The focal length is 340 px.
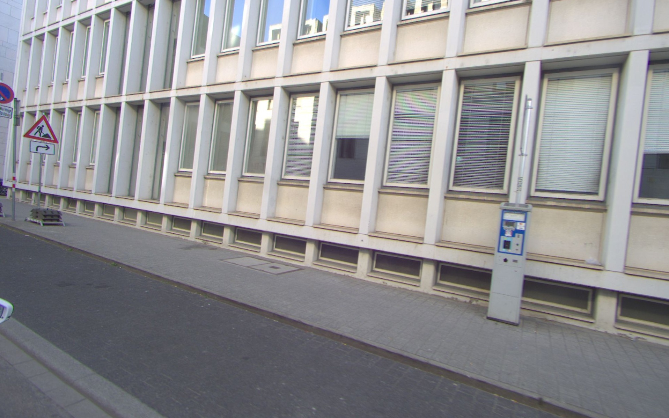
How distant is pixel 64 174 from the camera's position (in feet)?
43.7

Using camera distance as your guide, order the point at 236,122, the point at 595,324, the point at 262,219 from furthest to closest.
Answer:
the point at 236,122, the point at 262,219, the point at 595,324

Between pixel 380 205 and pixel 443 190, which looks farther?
pixel 380 205

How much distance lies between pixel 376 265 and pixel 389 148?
7.44 ft

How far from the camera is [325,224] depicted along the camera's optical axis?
751cm

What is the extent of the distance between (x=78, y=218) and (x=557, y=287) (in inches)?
572

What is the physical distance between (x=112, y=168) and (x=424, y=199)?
11.3 m

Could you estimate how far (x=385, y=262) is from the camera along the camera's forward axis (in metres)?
6.80

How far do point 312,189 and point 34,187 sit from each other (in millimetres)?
13802

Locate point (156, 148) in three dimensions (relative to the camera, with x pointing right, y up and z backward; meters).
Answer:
(-5.64, 1.85, -10.99)

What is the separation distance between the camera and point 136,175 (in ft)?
34.9

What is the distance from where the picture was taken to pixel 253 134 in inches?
354

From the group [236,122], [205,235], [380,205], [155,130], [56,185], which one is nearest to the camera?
[380,205]

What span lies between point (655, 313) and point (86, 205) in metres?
16.0

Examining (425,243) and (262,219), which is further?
(262,219)

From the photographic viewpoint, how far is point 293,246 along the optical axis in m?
7.99

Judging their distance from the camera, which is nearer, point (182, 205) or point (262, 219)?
point (262, 219)

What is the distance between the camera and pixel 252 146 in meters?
8.92

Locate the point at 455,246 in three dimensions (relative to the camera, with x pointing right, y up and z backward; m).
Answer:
(2.10, -0.63, -5.96)

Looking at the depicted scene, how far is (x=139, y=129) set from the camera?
1178 cm

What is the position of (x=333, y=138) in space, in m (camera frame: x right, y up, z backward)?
(-0.02, 1.48, -7.56)

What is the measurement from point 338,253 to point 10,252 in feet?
20.4

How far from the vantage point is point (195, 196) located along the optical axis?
9363 millimetres
